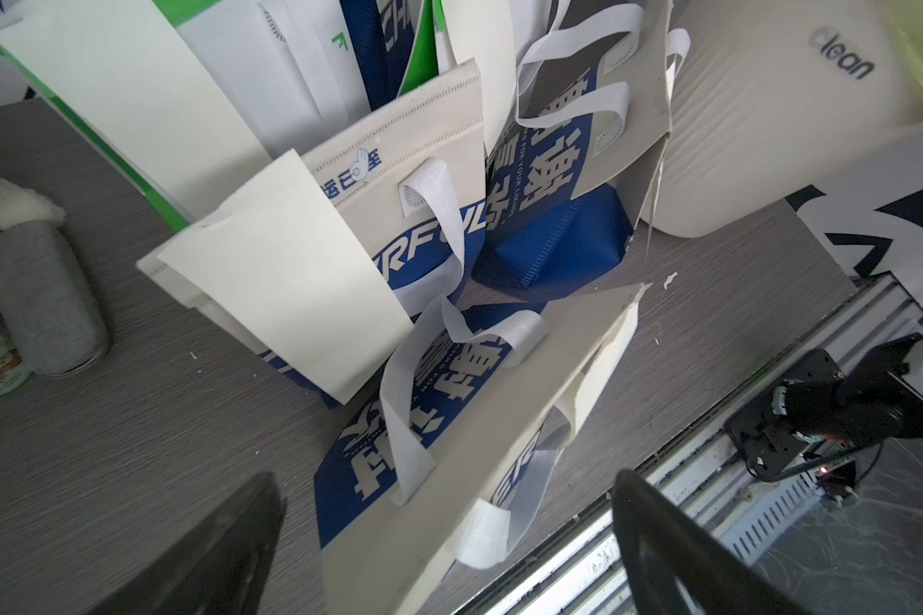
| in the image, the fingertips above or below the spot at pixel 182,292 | below |
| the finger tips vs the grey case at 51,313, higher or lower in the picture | lower |
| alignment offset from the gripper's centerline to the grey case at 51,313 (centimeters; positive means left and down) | (36, 7) |
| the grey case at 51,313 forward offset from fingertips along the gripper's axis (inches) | 9 |
